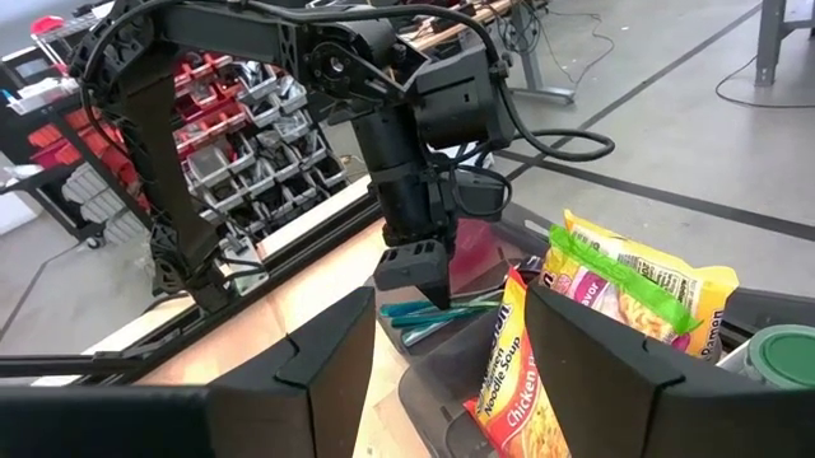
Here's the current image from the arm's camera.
### If the robot kept only the left half of the image, would the snack packet at (703, 286) still be visible? Format: JSON
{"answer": "no"}

### Suppose the image is mirrored so that its left and right trade places. Is the green-lidded jar at (779, 363) then on the right or left side? Format: JSON
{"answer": "left"}

